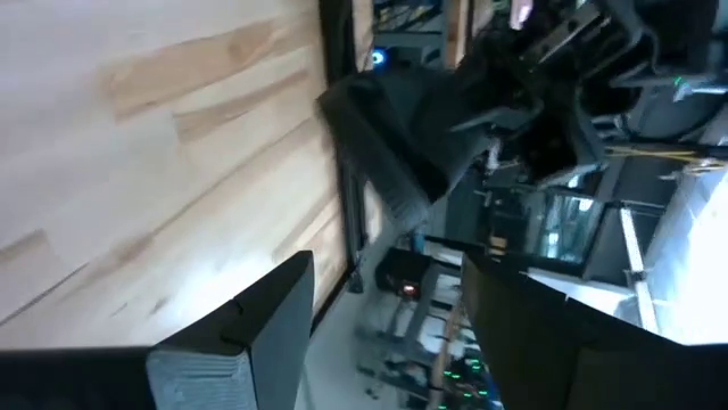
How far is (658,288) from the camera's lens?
13.372 feet

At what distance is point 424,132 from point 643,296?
4612 mm

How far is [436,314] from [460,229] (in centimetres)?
135.8

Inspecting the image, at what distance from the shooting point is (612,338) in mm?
62

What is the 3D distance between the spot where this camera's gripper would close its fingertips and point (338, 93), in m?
0.119

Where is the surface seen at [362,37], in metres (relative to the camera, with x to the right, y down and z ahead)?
(0.001, -0.292, 0.653)

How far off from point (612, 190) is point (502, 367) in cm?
534.7

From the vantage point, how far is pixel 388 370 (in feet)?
12.926

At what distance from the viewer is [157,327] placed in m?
0.362

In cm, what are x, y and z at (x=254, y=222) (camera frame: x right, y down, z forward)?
(-13.7, 2.6, 47.2)

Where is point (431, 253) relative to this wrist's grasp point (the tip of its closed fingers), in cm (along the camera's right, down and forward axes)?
(90.0, 64.4, 473.5)

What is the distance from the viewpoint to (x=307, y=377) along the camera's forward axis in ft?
8.928

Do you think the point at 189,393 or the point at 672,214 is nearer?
the point at 189,393

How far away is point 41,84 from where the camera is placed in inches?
9.43

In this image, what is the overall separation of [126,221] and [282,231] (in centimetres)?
24.3

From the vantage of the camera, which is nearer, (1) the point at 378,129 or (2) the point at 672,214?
(1) the point at 378,129

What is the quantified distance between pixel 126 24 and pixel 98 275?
19.9cm

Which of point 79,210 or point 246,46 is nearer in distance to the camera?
point 79,210

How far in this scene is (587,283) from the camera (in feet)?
15.798

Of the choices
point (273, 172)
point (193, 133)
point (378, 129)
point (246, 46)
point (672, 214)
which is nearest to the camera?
point (378, 129)

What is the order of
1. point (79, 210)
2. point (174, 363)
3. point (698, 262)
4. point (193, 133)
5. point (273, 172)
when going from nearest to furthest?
1. point (174, 363)
2. point (79, 210)
3. point (193, 133)
4. point (273, 172)
5. point (698, 262)

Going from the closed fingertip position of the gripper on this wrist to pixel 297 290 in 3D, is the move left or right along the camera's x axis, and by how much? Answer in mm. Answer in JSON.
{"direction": "left", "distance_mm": 25}

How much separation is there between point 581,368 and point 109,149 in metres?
0.333

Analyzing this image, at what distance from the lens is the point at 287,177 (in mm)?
521

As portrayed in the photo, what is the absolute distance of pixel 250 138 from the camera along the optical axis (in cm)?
43.6

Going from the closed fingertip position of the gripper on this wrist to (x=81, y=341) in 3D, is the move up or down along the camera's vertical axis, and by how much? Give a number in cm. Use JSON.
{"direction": "down", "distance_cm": 9.3}

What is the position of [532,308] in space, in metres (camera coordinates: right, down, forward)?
(0.034, 0.021, 0.074)
